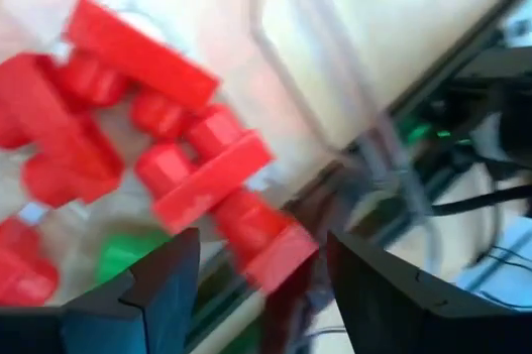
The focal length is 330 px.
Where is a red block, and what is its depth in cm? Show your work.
Position in the image: (101, 34)
Edges: (73, 16), (208, 101)
Size in pixels = sqrt((208 - 73)**2 + (101 - 16)**2) = 160 px
True size ~ 6.3 cm
Depth = focal length * true size / size in pixels = 330 * 6.3 / 160 = 13.0 cm
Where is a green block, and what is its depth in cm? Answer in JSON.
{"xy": [125, 247], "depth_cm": 16.7}
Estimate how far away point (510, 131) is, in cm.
17.6
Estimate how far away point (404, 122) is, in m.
0.210
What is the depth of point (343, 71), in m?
0.205
